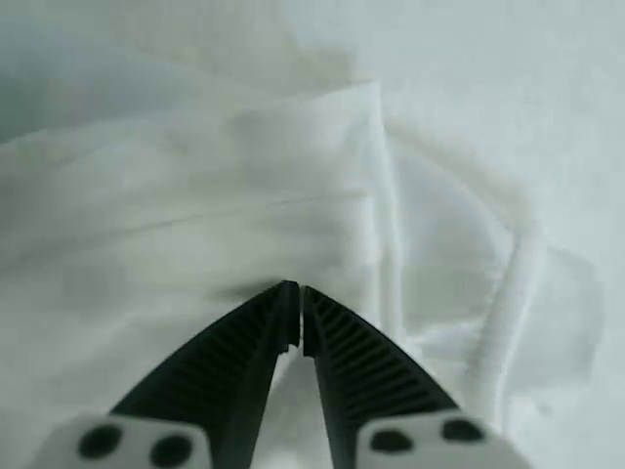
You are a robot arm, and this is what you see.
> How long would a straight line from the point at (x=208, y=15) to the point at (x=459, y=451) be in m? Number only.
0.110
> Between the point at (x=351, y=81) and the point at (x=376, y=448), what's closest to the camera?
point at (x=376, y=448)
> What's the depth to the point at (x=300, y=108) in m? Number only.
0.116
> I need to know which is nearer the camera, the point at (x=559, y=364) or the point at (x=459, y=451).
point at (x=459, y=451)
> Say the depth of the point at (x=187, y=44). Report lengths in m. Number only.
0.112
